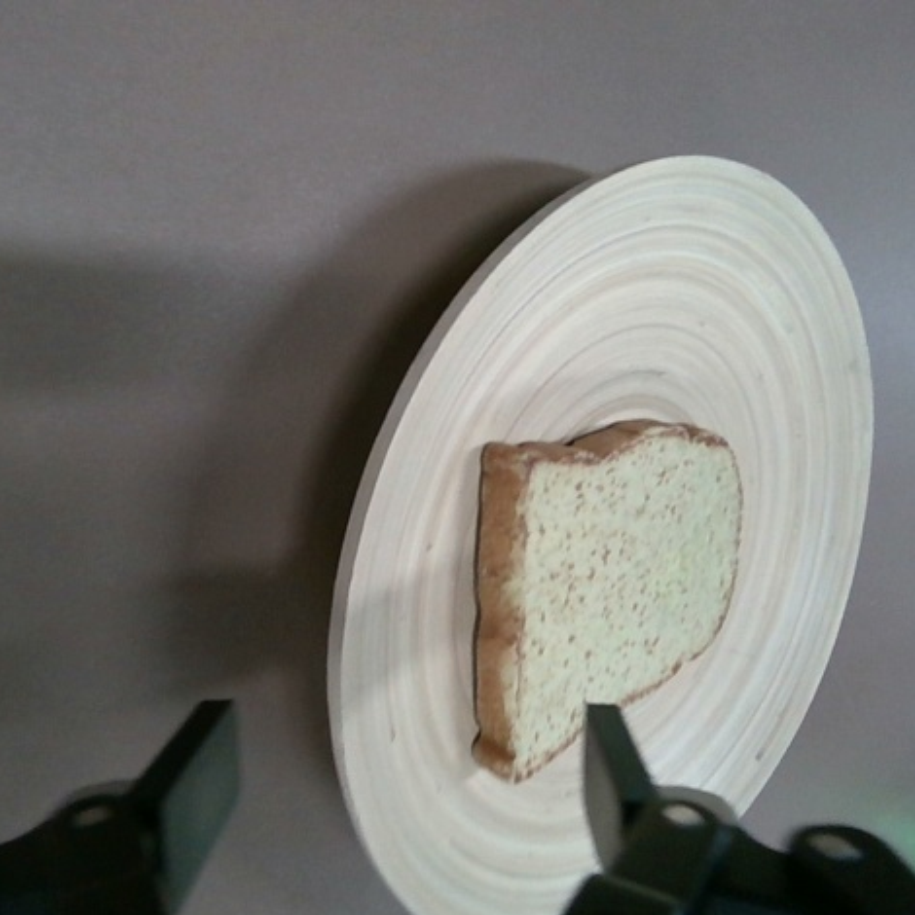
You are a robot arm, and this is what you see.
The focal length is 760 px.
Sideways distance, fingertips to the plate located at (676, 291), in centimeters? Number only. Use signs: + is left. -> -9.2
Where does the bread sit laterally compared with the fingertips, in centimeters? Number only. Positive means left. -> -6.5
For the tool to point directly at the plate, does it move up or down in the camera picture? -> up
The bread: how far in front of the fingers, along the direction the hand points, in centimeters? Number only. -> 11.1
